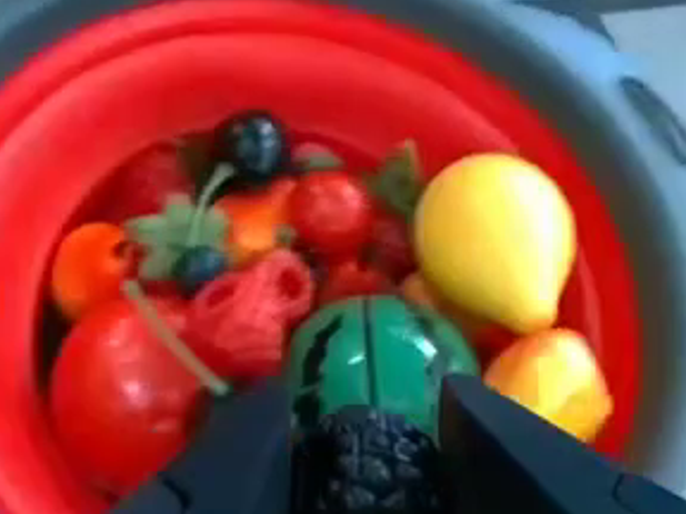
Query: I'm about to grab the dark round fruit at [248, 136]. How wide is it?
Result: ~2 centimetres.
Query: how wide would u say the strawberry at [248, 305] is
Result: ~2 centimetres.
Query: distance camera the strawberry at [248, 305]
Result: ~19 centimetres.
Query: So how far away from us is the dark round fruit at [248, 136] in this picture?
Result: ~23 centimetres.
